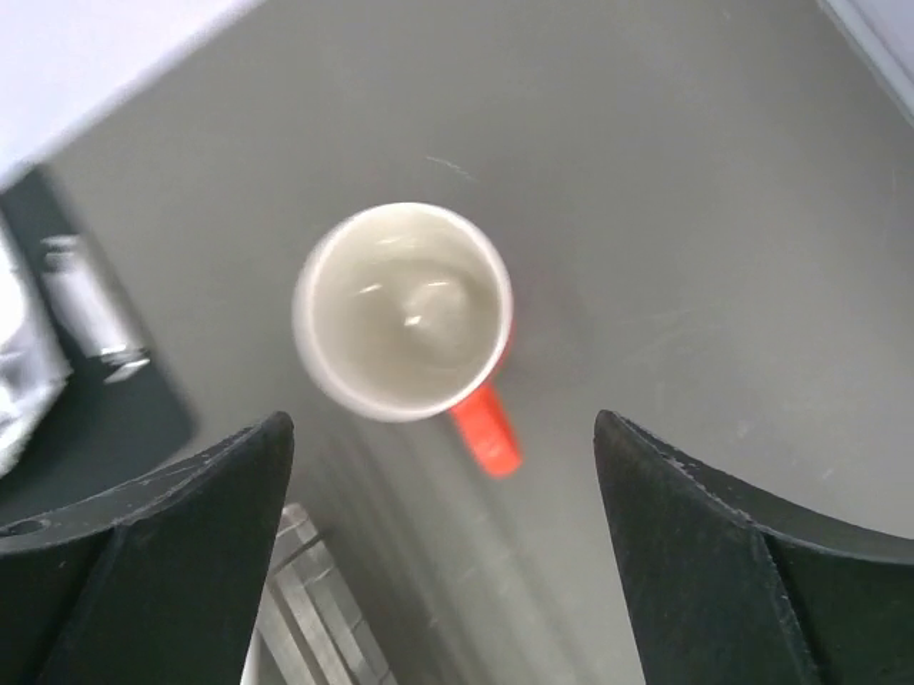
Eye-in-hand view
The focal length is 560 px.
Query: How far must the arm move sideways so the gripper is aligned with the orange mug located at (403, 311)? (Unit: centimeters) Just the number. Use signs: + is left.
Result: +2.6
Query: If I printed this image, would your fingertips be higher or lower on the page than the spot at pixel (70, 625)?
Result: higher
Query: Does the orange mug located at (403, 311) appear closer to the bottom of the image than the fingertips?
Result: no
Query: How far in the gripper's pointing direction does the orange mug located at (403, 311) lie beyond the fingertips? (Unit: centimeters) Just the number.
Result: 13.9
